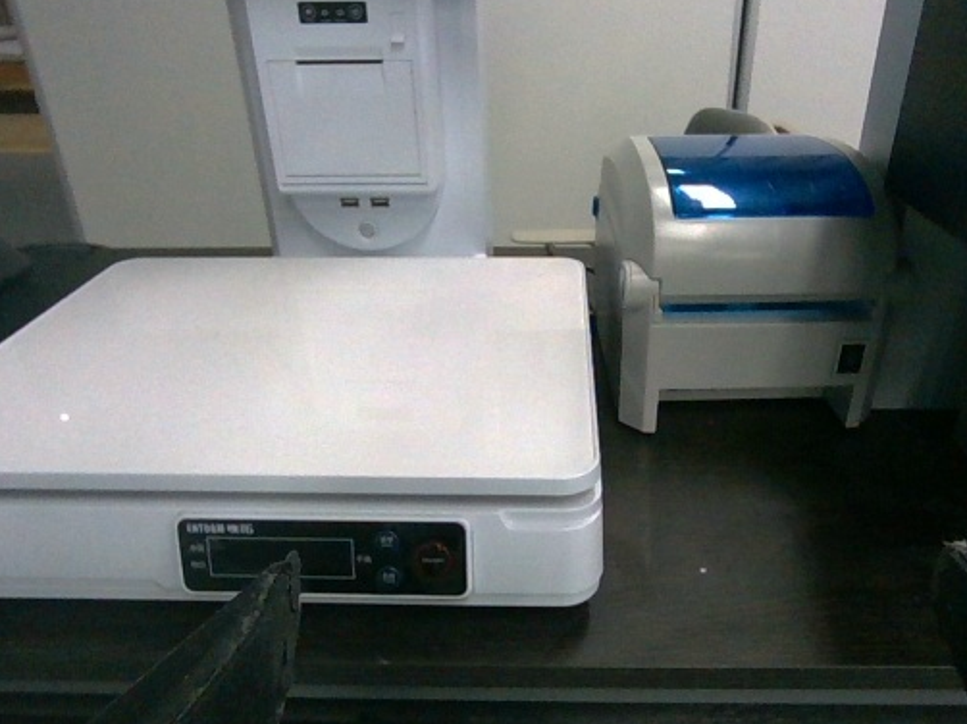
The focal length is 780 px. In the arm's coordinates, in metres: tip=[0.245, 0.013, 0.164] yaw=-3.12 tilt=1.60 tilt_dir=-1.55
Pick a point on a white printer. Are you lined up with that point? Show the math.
White printer: pixel (761, 266)
Going straight down, the gripper lands: below the picture
Offset right in the picture ≈ 0.124 m
Offset up in the picture ≈ 0.383 m
Picture right, in the arm's axes = (cos(yaw), sin(yaw)) = (cos(-3.12), sin(-3.12)) = (-1.000, -0.022)
Picture up, in the arm's axes = (-sin(yaw), cos(yaw)) = (0.022, -1.000)
Move = offset right × picture right + offset up × picture up = 0.124 × (-1.000, -0.022) + 0.383 × (0.022, -1.000) = (-0.116, -0.386) m
Target = tip + move = (0.245, 0.013) + (-0.116, -0.386) = (0.129, -0.373) m
Distance to move = √((-0.116)² + (-0.386)²) = 0.403 m
Lined up (within 0.02 m)? 0.403 ≥ 0.02, so no
